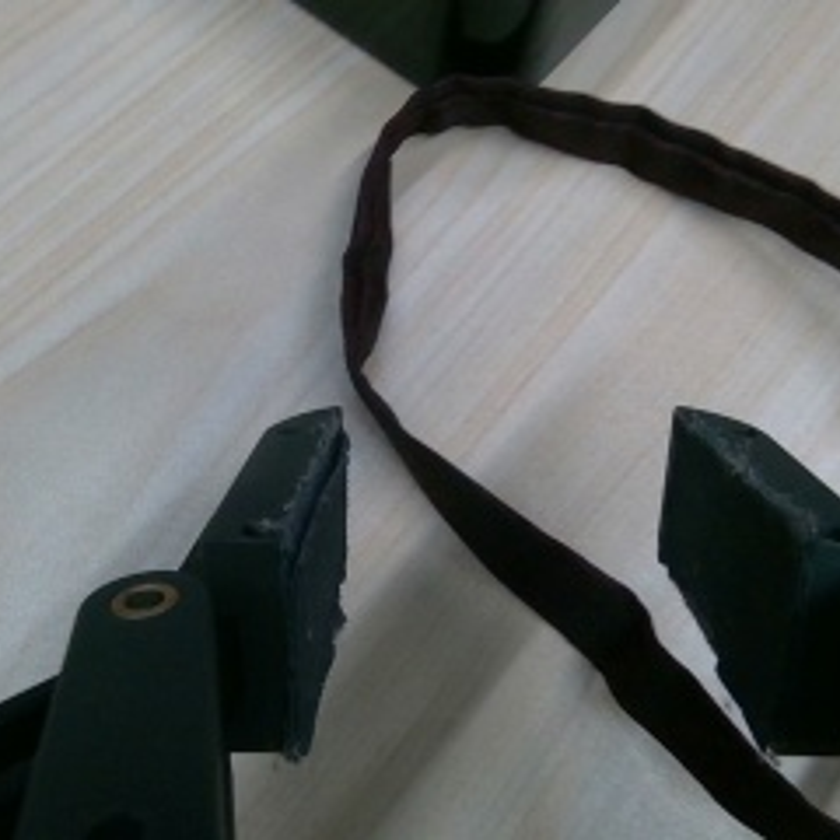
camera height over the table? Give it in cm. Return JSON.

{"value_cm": 13.6}

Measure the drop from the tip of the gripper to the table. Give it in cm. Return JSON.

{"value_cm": 2.6}

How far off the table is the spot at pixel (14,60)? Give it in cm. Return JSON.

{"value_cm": 0.0}

